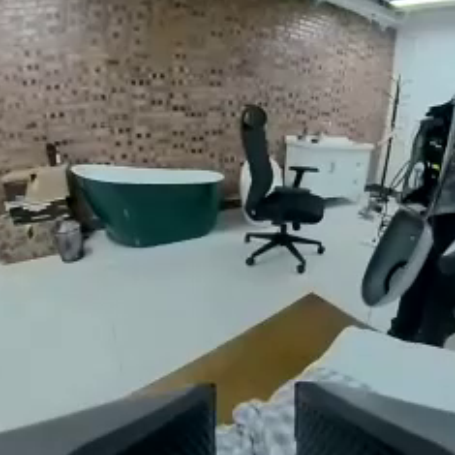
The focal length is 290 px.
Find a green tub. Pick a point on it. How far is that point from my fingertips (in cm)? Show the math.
Where the fingertips would meet: pixel (272, 377), depth ≈ 11.0 cm
Green tub: pixel (142, 210), depth ≈ 224.0 cm
Forward = object depth - fingertip depth = 224.0 - 11.0 = 213.0 cm
Right of the fingertips ≈ -87.6 cm
Down from the fingertips ≈ -30.6 cm
Distance = sqrt(forward^2 + right^2 + down^2) = sqrt(213.0^2 + (-87.6)^2 + (-30.6)^2) = 232.3 cm
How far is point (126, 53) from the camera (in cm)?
224.8
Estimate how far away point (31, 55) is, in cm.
184.7
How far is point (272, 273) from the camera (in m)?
2.135
